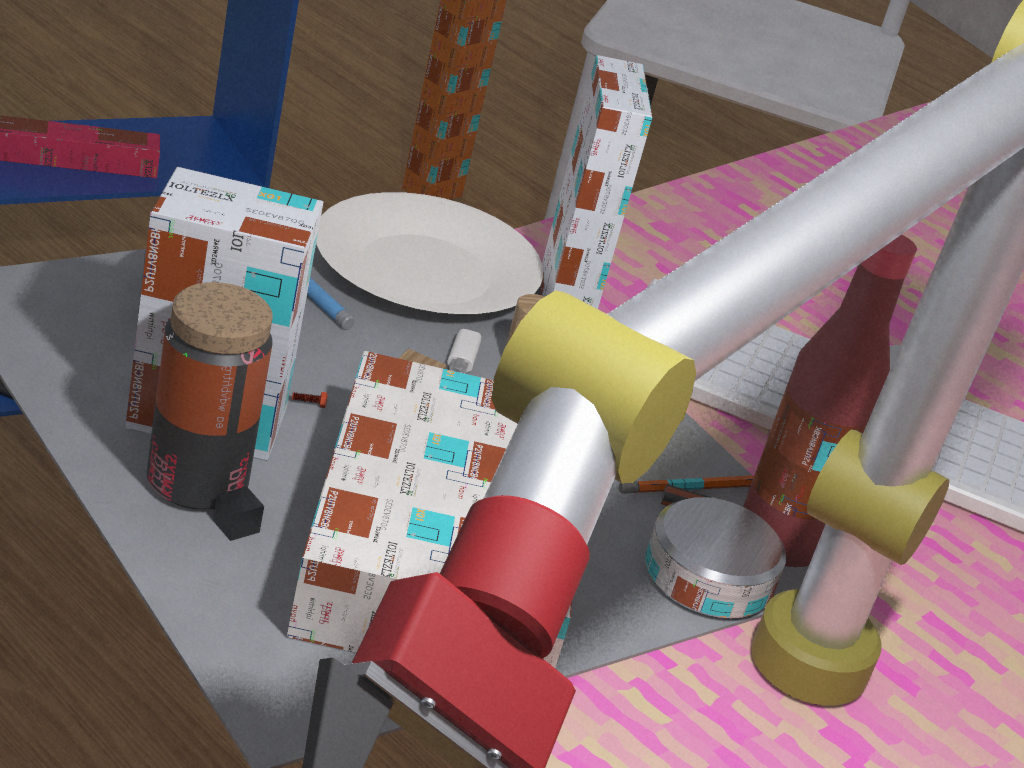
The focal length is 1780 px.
Q1. How far is the bolt at (311,398) located from the cube at (238,513) in mm? A rough figure will do. Format: JSON
A1. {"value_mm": 158}

Q2. Which one's nearer, the spot at (443,193) or the cube at (238,513)? Format: JSON
A2. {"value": "cube at (238,513)"}

Q3. How much more depth does the bolt at (311,398) have than the jar at (209,393) in mm? A rough figure will do. Format: JSON
A3. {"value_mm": 167}

Q4. Tell me the distance from the viewpoint to the plug at (464,351). Give it in mm. A rough figure will do. Format: JSON
A4. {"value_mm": 1281}

Q5. Say whether the spot at (821,409) is located less than 3000 mm from the camera that shot this. Format: JSON
A5. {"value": true}

